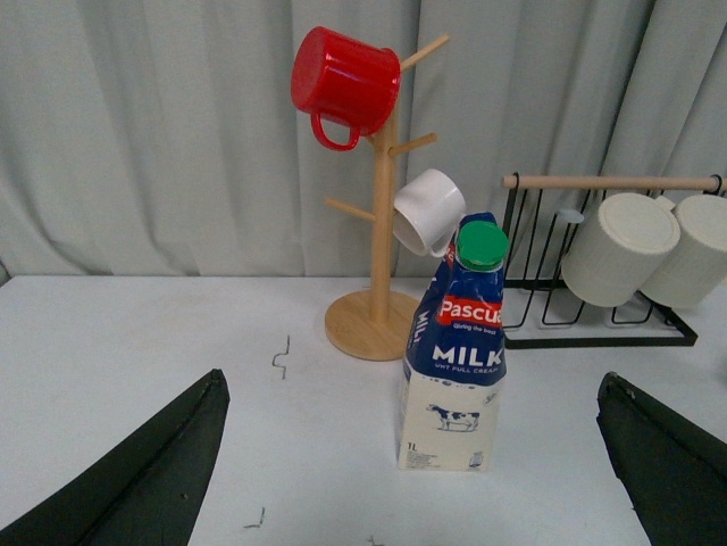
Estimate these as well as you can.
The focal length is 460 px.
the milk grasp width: 69 millimeters
